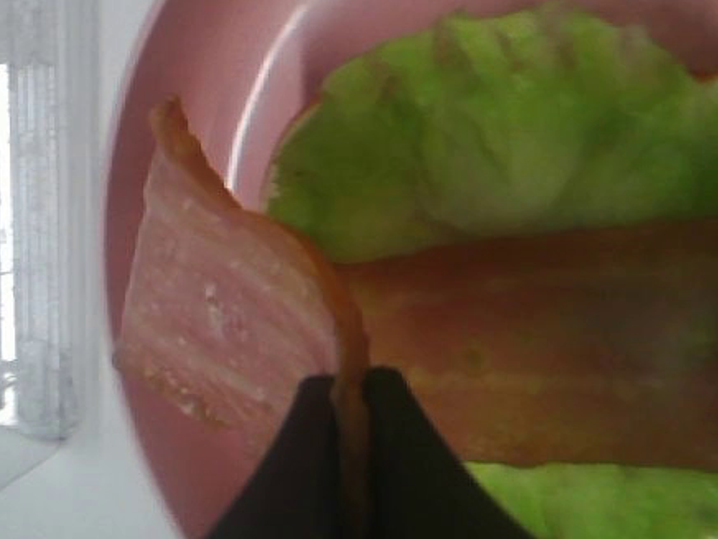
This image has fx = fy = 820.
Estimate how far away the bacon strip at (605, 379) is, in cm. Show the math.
Physical span ≈ 4.1 cm
Opposite edges: (600, 230), (608, 461)
Span in pixels = √((608 - 600)² + (461 - 230)²) = 231 px
Distance = focal length × physical span / span in pixels = 820 × 4.1 / 231 = 14.6 cm
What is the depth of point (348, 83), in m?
0.170
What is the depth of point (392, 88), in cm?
16.4
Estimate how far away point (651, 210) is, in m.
0.143
